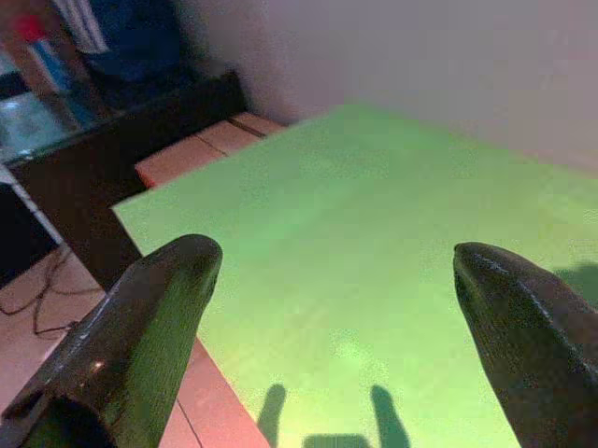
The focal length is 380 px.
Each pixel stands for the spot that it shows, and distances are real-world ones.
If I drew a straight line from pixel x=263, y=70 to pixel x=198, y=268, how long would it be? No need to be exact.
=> 0.83 meters
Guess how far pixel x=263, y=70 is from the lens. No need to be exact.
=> 0.83 meters
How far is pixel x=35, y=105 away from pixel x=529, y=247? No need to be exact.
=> 1.07 meters
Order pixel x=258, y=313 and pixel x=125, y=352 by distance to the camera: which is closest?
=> Pixel x=125, y=352
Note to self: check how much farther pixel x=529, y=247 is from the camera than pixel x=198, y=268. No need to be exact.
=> 0.30 meters
